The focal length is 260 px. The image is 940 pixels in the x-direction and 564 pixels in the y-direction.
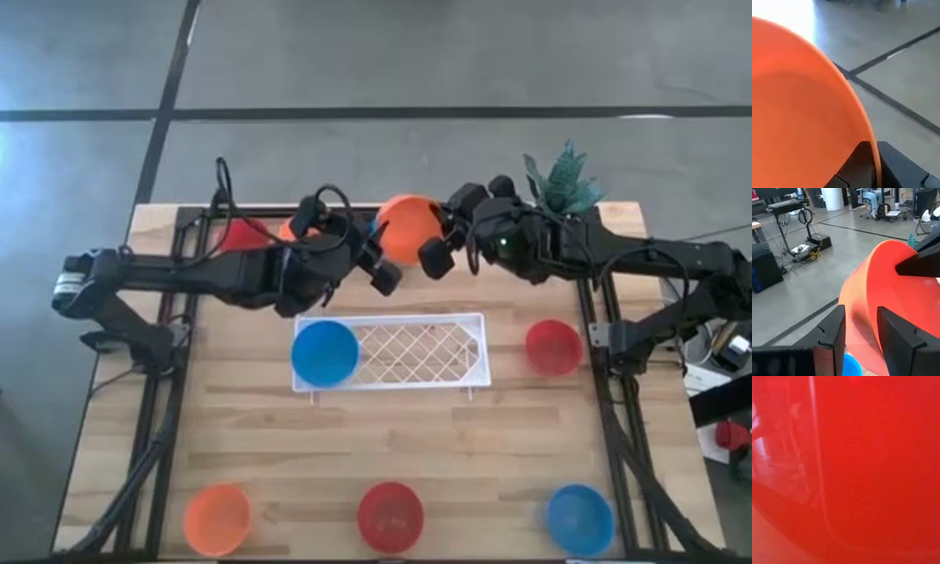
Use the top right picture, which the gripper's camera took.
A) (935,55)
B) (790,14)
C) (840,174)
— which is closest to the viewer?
(840,174)

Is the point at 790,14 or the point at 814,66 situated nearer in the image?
the point at 814,66

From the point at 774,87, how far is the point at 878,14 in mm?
3401

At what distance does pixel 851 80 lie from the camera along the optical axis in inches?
86.70

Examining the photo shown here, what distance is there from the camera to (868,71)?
2319 millimetres

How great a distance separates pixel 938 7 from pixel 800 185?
394.0cm

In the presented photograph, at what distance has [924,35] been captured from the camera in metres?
2.969

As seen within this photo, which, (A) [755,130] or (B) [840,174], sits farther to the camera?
(A) [755,130]

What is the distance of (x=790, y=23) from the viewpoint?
2998 mm

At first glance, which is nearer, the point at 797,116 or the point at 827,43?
the point at 797,116

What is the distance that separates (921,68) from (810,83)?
2.410 meters

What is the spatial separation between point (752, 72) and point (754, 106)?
19 mm

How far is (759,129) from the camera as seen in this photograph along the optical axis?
14.8 cm

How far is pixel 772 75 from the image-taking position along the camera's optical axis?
140 millimetres

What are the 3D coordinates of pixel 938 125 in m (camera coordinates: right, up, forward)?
(0.648, -0.222, 1.823)

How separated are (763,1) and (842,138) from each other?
366.5 cm

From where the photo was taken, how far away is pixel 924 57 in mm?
2582

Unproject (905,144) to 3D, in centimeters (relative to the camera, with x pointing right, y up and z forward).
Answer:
(37.6, -32.0, 165.5)

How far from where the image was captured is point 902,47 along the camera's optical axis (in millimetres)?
2711

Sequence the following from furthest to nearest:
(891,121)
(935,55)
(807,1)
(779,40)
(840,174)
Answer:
(807,1) → (935,55) → (891,121) → (779,40) → (840,174)

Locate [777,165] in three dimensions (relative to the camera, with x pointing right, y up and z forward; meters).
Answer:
(-0.038, -0.040, 0.147)

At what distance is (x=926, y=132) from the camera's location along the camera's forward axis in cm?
175.3
